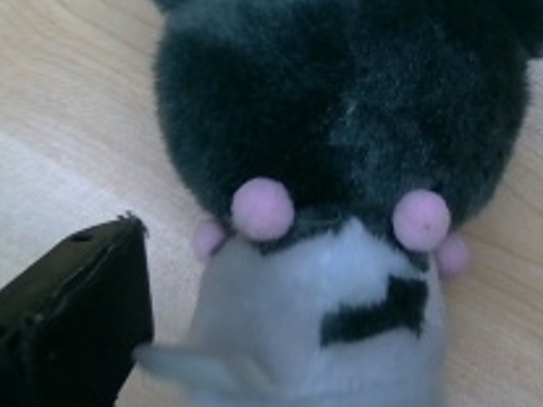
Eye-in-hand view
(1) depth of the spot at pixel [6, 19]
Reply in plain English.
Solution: Depth: 15.4 cm.
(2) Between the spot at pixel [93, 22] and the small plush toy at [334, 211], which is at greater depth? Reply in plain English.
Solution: Looks like the spot at pixel [93, 22].
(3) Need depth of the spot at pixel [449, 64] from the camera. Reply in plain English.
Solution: Roughly 9.4 cm from the viewpoint.
